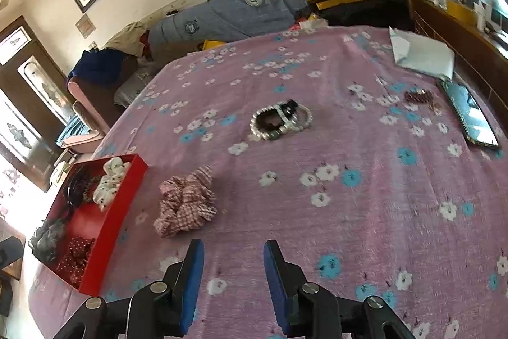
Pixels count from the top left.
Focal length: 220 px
How broad is the checked pink scrunchie? A rough figure will do. Around 7 cm across.
How far into the scene is the checked pink scrunchie, counting from the camera? A rough figure will do. It's about 24 cm away.
Tell me the distance from the viewpoint to the red tray. A rough figure will do. That's 32 cm.
